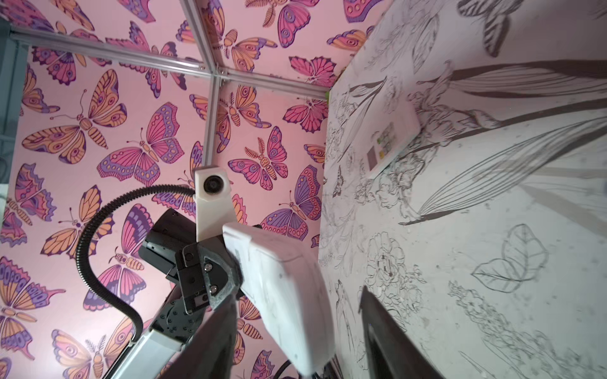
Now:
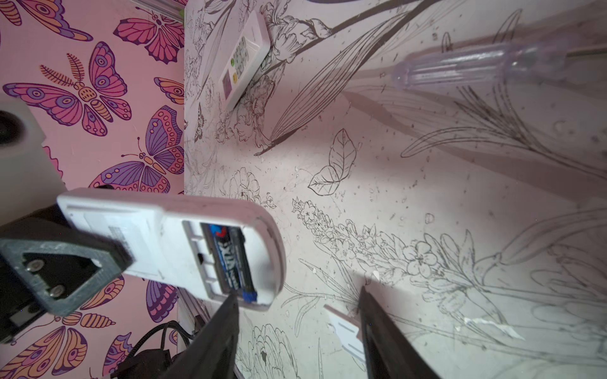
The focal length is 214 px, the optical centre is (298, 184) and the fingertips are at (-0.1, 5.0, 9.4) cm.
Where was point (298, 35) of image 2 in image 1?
[455, 122]
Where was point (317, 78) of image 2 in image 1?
[481, 165]
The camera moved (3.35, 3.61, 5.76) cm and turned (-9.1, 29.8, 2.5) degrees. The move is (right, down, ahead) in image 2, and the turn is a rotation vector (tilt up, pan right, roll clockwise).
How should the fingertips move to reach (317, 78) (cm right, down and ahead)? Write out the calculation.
Same point in image 1: (481, 165)
Lens distortion: small, but non-square pixels can throw off triangulation
Estimated depth: about 20.9 cm
Right of the camera: about 1.9 cm
Down from the camera: about -9.7 cm
From the fingertips = (right, down, depth) - fingertips = (1.9, -9.7, 20.9) - (-0.1, 5.0, 9.4) = (2.0, -14.7, 11.5) cm
Would closing now pinch that exact spot? no
